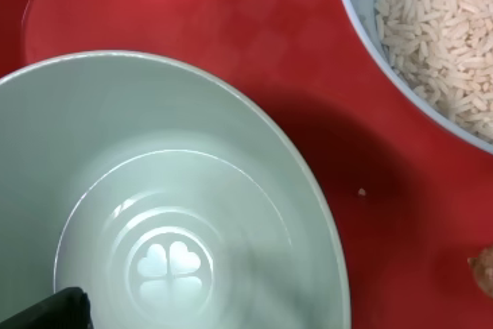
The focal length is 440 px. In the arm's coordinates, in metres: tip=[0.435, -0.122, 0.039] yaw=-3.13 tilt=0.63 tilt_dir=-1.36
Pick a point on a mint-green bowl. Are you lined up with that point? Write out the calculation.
Mint-green bowl: pixel (144, 223)
Where the gripper would land if lowered straight down: (309, 301)
Error right in the image ≈ -0.060 m
Error up in the image ≈ 0.019 m
Image right, in the arm's axes = (cos(yaw), sin(yaw)) = (cos(-3.13), sin(-3.13)) = (-1.000, -0.012)
Image up, in the arm's axes = (-sin(yaw), cos(yaw)) = (0.012, -1.000)
Move = error right × image right + error up × image up = -0.060 × (-1.000, -0.012) + 0.019 × (0.012, -1.000) = (0.060, -0.018) m
Target = tip + move = (0.435, -0.122) + (0.060, -0.018) = (0.495, -0.140) m
Length of the move = √(0.060² + (-0.018)²) = 0.063 m
Lined up (within 0.02 m)? 0.063 ≥ 0.02, so no
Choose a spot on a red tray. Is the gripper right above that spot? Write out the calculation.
Red tray: pixel (345, 115)
Where the gripper would land if lowered straight down: (309, 301)
Error right in the image ≈ 0.008 m
Error up in the image ≈ 0.054 m
Image right, in the arm's axes = (cos(yaw), sin(yaw)) = (cos(-3.13), sin(-3.13)) = (-1.000, -0.012)
Image up, in the arm's axes = (-sin(yaw), cos(yaw)) = (0.012, -1.000)
Move = error right × image right + error up × image up = 0.008 × (-1.000, -0.012) + 0.054 × (0.012, -1.000) = (-0.007, -0.054) m
Target = tip + move = (0.435, -0.122) + (-0.007, -0.054) = (0.428, -0.176) m
Length of the move = √((-0.007)² + (-0.054)²) = 0.054 m
Lined up (within 0.02 m)? 0.054 ≥ 0.02, so no
